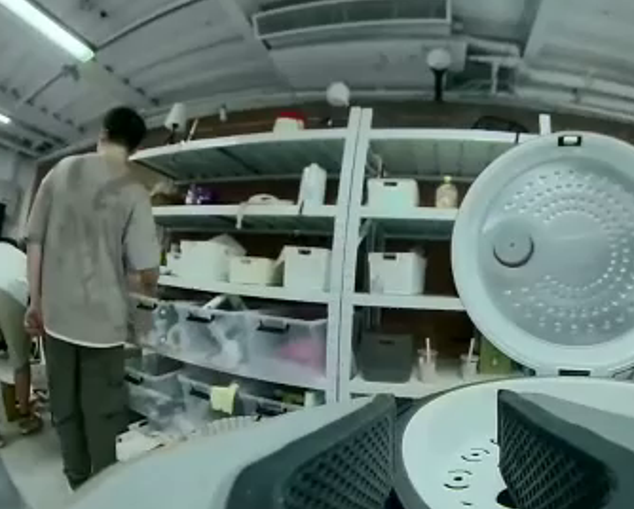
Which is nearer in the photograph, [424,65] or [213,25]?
[424,65]

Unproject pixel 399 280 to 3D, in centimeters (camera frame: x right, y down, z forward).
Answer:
(39.9, 13.0, 139.0)

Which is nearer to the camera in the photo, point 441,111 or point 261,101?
point 441,111

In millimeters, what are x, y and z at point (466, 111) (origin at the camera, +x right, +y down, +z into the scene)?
(1020, -1099, 1796)

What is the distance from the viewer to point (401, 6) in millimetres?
1307

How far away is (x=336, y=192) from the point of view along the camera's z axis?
2.000 meters

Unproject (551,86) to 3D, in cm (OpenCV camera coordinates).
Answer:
(143.4, -118.0, 129.6)

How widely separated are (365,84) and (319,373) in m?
1.945

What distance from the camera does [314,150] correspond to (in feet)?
5.531

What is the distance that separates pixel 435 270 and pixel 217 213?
133.4 cm

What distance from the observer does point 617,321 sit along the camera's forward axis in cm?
16.4

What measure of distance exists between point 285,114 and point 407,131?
0.791m

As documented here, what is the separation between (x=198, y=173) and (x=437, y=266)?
6.559 ft

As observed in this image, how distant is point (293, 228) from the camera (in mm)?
1937

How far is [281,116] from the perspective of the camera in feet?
5.664

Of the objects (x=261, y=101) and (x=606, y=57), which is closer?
(x=606, y=57)

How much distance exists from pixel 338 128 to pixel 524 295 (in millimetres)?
1505

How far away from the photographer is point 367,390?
1.273 meters

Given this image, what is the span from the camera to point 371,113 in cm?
142.8

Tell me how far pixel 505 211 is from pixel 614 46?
7.735 feet

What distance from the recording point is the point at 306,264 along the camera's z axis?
151.1cm

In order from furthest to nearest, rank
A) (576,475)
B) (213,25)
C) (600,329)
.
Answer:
1. (213,25)
2. (600,329)
3. (576,475)

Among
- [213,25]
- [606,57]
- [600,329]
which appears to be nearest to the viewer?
[600,329]
